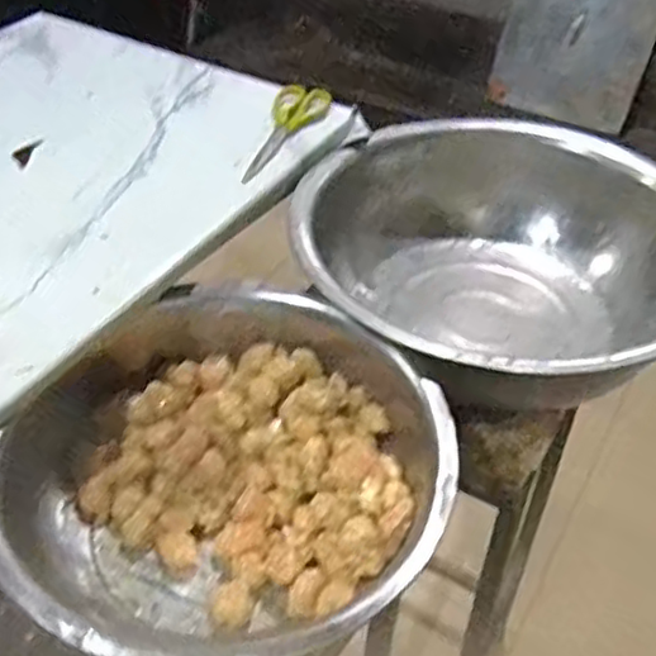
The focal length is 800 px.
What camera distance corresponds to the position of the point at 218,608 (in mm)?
613

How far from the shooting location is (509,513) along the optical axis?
73.5 centimetres

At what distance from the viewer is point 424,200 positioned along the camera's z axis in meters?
0.961

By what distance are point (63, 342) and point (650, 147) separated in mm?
2183

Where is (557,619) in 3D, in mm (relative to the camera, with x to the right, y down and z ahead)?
(412, 525, 1495)

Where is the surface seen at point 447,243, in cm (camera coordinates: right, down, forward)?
(14.2, -10.1, 95.9)

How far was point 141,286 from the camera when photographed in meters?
0.686

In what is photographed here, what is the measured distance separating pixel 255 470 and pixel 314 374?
10.4 centimetres

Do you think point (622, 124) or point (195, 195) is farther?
point (622, 124)

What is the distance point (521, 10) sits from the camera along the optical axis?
241.9cm

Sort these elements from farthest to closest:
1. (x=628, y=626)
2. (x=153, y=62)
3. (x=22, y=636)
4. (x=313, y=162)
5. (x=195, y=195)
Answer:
(x=628, y=626) → (x=153, y=62) → (x=313, y=162) → (x=195, y=195) → (x=22, y=636)

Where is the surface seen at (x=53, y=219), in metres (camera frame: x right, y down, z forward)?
(-0.262, -0.103, 0.746)

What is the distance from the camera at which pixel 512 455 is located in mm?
745

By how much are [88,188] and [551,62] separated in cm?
198.8

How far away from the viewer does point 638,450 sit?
5.868ft

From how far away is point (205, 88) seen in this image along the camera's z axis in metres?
0.955

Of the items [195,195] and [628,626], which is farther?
[628,626]

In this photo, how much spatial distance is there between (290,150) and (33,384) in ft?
1.295

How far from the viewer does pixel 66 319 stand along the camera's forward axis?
633mm

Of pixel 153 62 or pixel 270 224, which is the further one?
pixel 153 62

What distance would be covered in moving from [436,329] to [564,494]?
0.944m

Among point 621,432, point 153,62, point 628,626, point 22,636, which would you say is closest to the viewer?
point 22,636

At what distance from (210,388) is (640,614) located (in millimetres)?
1132
